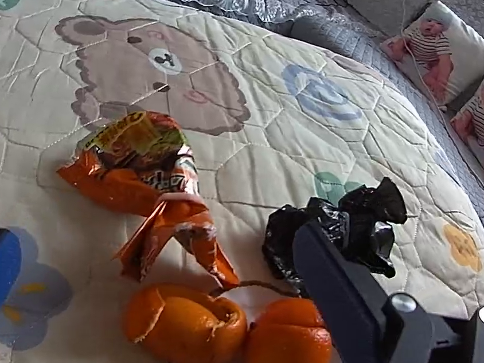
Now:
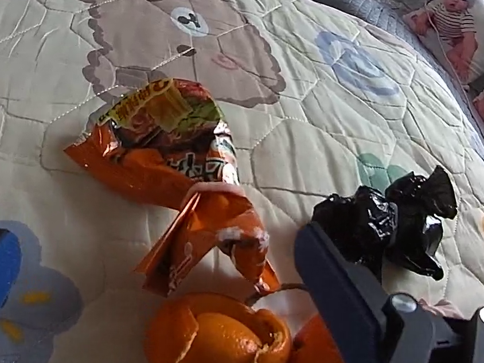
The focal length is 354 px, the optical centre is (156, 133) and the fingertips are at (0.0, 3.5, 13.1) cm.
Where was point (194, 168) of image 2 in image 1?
[162, 183]
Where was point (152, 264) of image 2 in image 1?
[126, 255]
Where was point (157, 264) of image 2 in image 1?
[131, 257]
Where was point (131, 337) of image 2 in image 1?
[112, 320]
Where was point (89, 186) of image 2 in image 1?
[77, 200]
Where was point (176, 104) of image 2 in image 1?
[148, 132]
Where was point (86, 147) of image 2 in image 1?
[75, 168]
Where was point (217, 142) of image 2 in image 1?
[180, 162]
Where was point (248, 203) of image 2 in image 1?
[205, 207]
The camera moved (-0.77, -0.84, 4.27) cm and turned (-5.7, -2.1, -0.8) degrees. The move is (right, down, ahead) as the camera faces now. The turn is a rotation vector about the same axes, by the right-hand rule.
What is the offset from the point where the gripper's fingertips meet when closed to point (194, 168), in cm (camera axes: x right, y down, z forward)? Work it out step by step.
In image 1: (162, 183)
Lens distortion: small
Corrected for the turn = (162, 183) rotated by (5.7, 2.1, 0.8) degrees = (174, 148)
Parallax in x = 174 - 194 = -20 px
Pixels from centre = 174 - 156 = 18 px
Depth = (focal length * move right - pixels from centre * move ahead) / parallax = (354 * (-0.77) - 18 * 4.27) / (-20) = (-272.58 - 76.86) / (-20) = -349.44 / (-20) = 17.5 cm
Right of the camera = (x - centre x) * depth / focal length = (194 - 156) * 17.5 / 354 = 1.9 cm
Down from the camera = (y - centre y) * depth / focal length = (168 - 133) * 17.5 / 354 = 1.7 cm
Offset = (right, down, depth) - fingertips = (1.9, 1.7, 17.5) - (0.0, 3.5, 13.1) = (1.9, -1.8, 4.4) cm
Between the fingers? no
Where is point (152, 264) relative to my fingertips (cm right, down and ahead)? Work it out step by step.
In image 1: (126, 255)
Lens distortion: small
Corrected for the turn = (126, 255) rotated by (5.7, 2.1, 0.8) degrees = (138, 216)
Parallax in y = 216 - 264 = -48 px
Pixels from centre = 216 - 133 = 83 px
Depth = (focal length * move down - pixels from centre * move ahead) / parallax = (354 * (-0.84) - 83 * 4.27) / (-48) = (-297.36 - 354.41) / (-48) = -651.77 / (-48) = 13.6 cm
Right of the camera ~ -0.2 cm
Down from the camera ~ 5.3 cm
Offset = (right, down, depth) - fingertips = (-0.2, 5.3, 13.6) - (0.0, 3.5, 13.1) = (-0.2, 1.8, 0.5) cm
Between the fingers? no
